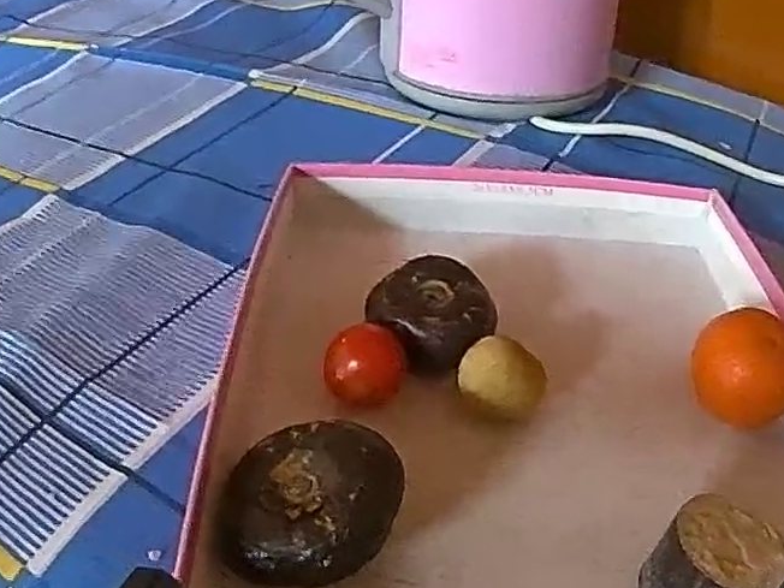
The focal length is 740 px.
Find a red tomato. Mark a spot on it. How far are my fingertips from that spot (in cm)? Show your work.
Where the fingertips would meet: pixel (475, 553), depth ≈ 13.1 cm
Red tomato: pixel (366, 362), depth ≈ 22.3 cm
Forward = object depth − fingertip depth = 22.3 − 13.1 = 9.2 cm
Right of the fingertips ≈ -3.3 cm
Down from the fingertips ≈ -3.4 cm
Total distance = √(forward² + right² + down²) = √(9.2² + (-3.3)² + (-3.4)²) = 10.3 cm
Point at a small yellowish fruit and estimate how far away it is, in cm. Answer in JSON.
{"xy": [502, 378], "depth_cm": 22.2}
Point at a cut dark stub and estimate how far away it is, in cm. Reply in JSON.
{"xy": [712, 566], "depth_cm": 17.1}
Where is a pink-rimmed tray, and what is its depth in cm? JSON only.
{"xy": [564, 485], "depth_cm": 21.9}
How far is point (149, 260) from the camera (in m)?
0.290
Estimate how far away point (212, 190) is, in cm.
33.8
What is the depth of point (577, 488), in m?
0.218
